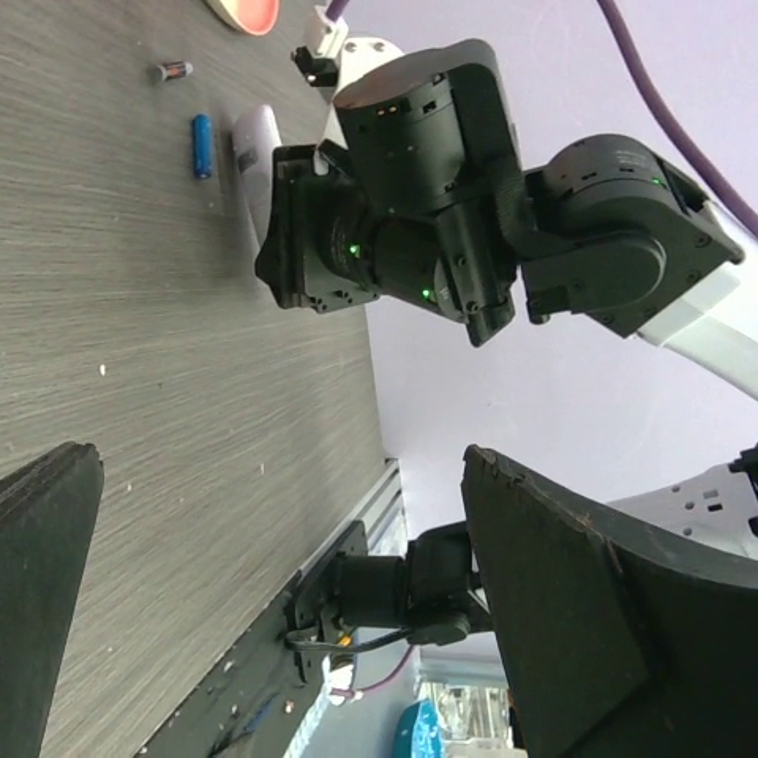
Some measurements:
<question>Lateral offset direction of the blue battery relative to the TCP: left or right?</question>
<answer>left</answer>
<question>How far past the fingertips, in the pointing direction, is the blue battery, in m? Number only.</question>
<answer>0.314</answer>
